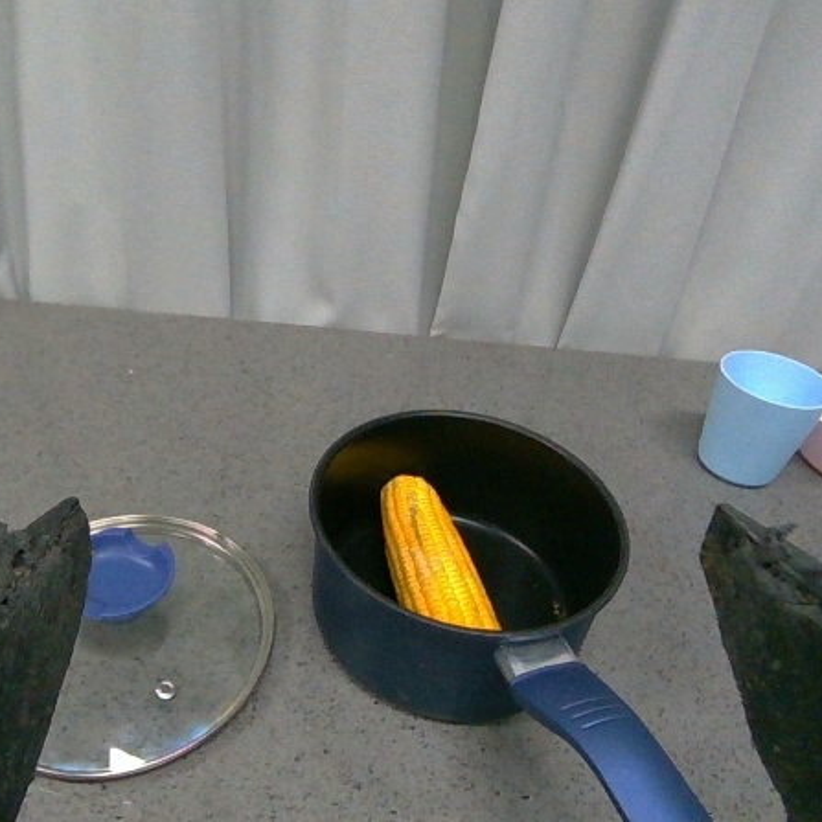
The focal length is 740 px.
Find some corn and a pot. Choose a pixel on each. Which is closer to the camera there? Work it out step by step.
Corn: at (431, 569), depth ≈ 38.3 cm
Pot: at (541, 526), depth ≈ 45.6 cm
Compare the depths: 38.3 < 45.6
Closer: corn
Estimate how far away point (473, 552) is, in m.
0.470
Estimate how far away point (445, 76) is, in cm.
59.2
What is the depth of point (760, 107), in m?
0.592
